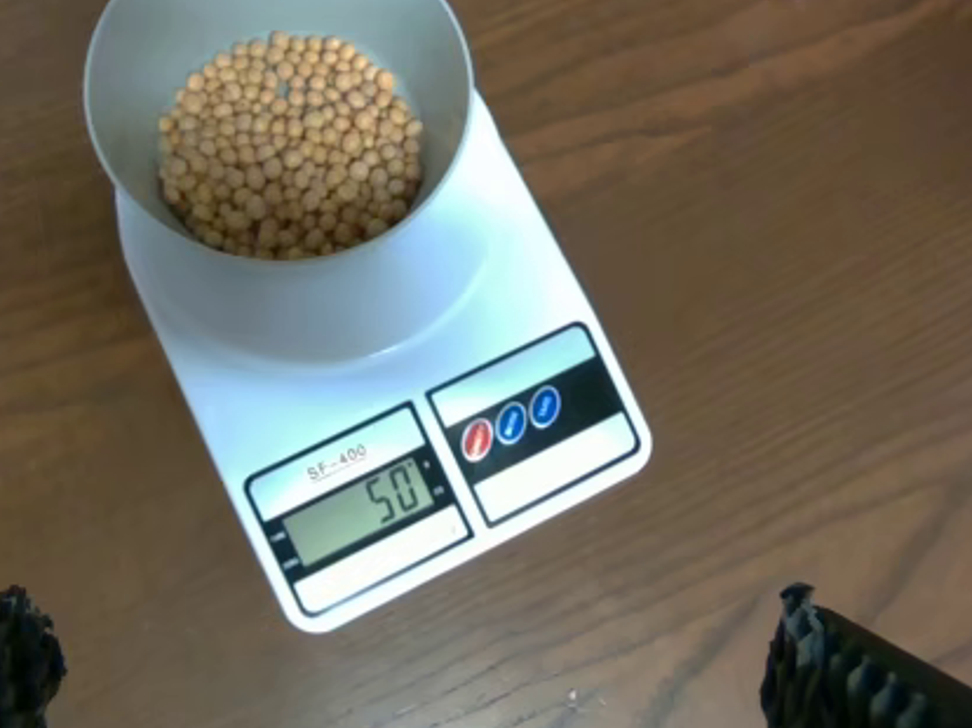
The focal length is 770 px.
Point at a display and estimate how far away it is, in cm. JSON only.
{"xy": [381, 499], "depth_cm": 27.9}
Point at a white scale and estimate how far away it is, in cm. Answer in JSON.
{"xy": [402, 452], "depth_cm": 28.1}
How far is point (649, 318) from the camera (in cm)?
32.0
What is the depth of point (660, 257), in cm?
32.5
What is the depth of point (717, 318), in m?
0.322
